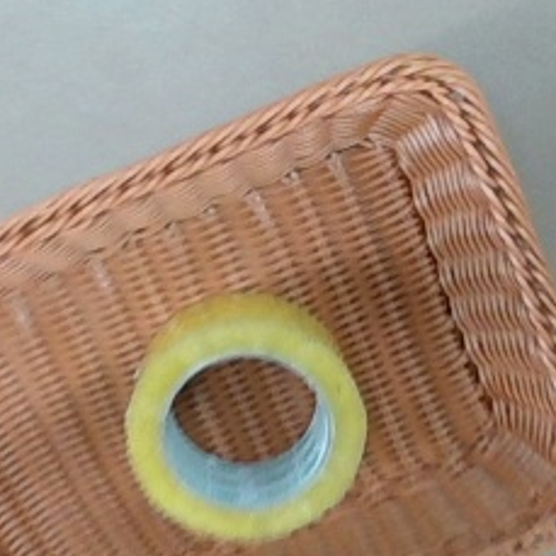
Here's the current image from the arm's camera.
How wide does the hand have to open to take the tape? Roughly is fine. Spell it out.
One hundred eleven millimetres.

